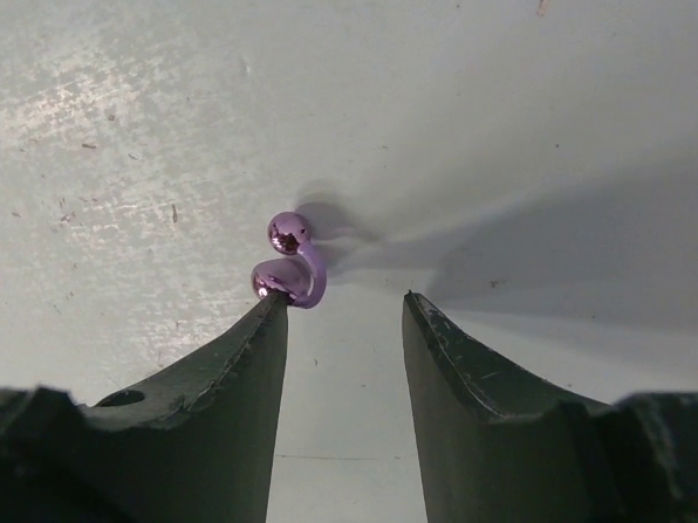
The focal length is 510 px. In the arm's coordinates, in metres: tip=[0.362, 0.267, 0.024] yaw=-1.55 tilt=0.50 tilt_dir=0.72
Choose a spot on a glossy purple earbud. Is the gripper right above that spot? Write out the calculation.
Glossy purple earbud: at (281, 274)
Going straight down, the gripper lands at: (356, 281)
Offset right in the picture ≈ -0.022 m
Offset up in the picture ≈ 0.002 m
Picture right, in the arm's axes = (cos(yaw), sin(yaw)) = (cos(-1.55), sin(-1.55)) = (0.021, -1.000)
Picture up, in the arm's axes = (-sin(yaw), cos(yaw)) = (1.000, 0.021)
Move = offset right * picture right + offset up * picture up = -0.022 * (0.021, -1.000) + 0.002 * (1.000, 0.021) = (0.002, 0.022) m
Target = tip + move = (0.362, 0.267) + (0.002, 0.022) = (0.364, 0.289) m
Length of the move = sqrt(0.002^2 + 0.022^2) = 0.022 m
Lined up (within 0.02 m)? 0.022 >= 0.02, so no
